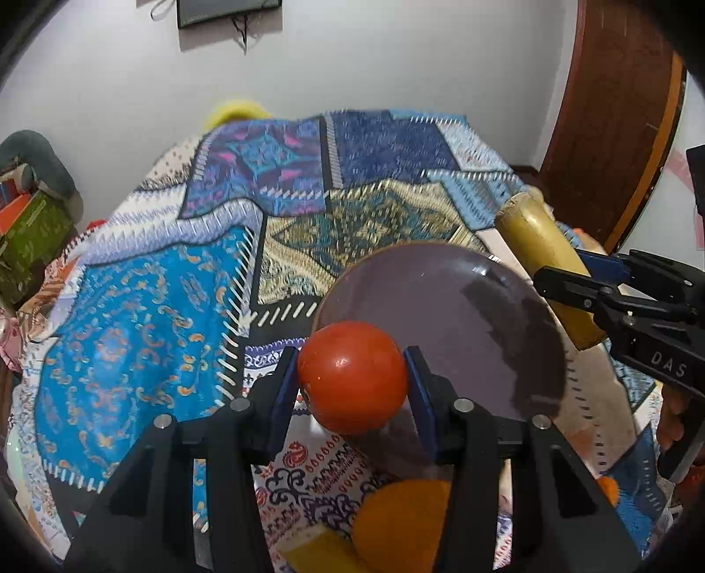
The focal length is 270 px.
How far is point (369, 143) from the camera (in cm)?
39.9
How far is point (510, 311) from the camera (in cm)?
20.0
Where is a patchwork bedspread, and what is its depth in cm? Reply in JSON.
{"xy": [211, 269], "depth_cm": 23.1}
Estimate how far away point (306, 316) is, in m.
0.202
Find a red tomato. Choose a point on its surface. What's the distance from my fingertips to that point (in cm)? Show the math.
Where the fingertips would meet: pixel (352, 355), depth ≈ 13.1 cm
Red tomato: pixel (351, 365), depth ≈ 9.4 cm
Ahead = object depth - fingertip depth = 9.4 - 13.1 = -3.7 cm
Right of the fingertips ≈ 0.0 cm
Down from the fingertips ≈ -0.6 cm
Total distance = √(ahead² + right² + down²) = √((-3.7)² + 0.0² + (-0.6)²) = 3.7 cm
